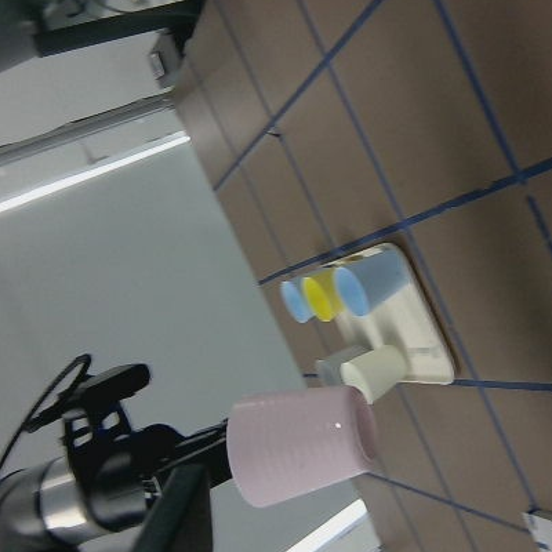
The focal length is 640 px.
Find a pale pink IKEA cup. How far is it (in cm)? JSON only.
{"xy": [294, 442], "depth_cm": 40.9}
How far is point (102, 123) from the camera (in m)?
1.444
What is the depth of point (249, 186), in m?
1.275
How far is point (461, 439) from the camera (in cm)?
98.0
